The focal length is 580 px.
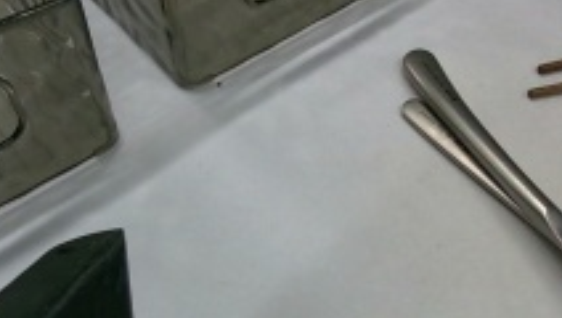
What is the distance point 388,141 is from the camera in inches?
9.99

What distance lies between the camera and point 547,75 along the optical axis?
0.923 ft

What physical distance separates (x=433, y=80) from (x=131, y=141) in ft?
0.452

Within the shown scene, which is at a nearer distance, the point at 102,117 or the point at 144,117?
the point at 102,117

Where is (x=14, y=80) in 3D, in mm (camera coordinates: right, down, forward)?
(-86, -25, 193)

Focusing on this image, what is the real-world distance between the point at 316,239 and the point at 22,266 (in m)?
0.110

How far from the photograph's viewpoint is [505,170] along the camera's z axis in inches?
9.09

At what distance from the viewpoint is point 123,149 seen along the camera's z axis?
247mm

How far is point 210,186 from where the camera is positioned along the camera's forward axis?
237 mm

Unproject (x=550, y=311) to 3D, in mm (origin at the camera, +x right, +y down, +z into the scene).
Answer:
(102, 57, 207)

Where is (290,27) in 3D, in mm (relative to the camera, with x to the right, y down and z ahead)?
(5, -62, 282)

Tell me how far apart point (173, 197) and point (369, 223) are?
80 millimetres

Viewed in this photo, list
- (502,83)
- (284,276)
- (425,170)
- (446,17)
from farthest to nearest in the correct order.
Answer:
(446,17) > (502,83) > (425,170) > (284,276)

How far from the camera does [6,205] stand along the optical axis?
0.751ft

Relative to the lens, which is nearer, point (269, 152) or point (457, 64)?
point (269, 152)

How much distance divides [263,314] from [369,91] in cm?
12.0

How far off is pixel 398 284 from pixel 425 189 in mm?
47

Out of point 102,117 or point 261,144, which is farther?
point 261,144

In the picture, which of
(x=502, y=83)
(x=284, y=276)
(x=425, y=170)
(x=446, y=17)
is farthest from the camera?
(x=446, y=17)

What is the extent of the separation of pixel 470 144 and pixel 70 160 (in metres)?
0.165

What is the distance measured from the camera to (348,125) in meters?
0.258

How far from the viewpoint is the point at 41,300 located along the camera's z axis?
0.243 feet

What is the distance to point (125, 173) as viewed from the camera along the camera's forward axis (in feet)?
0.788
